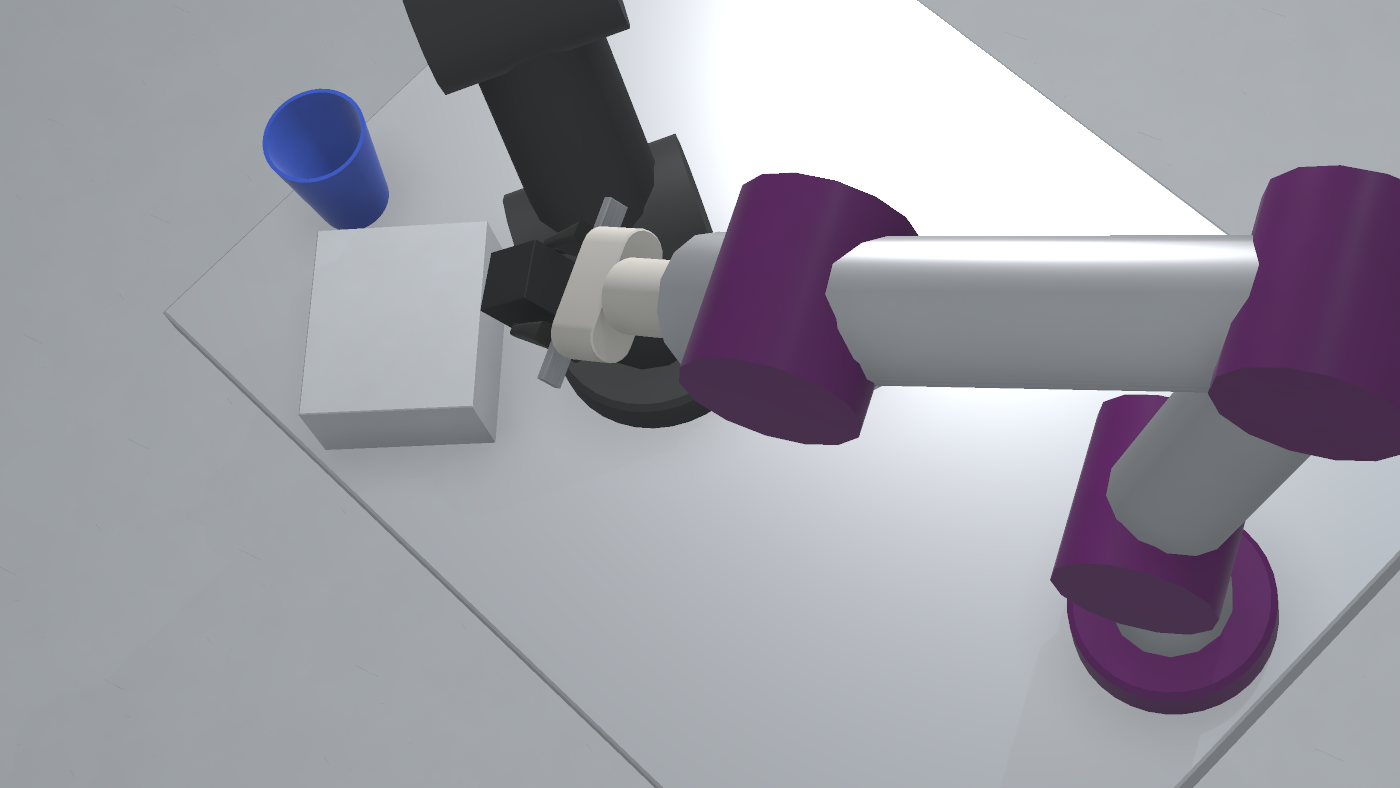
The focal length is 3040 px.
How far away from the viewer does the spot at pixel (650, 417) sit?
The camera is 6.7 feet from the spot at pixel (650, 417).
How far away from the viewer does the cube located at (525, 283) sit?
The camera is 5.7 feet from the cube located at (525, 283).
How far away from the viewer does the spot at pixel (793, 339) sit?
The camera is 5.0 feet from the spot at pixel (793, 339).
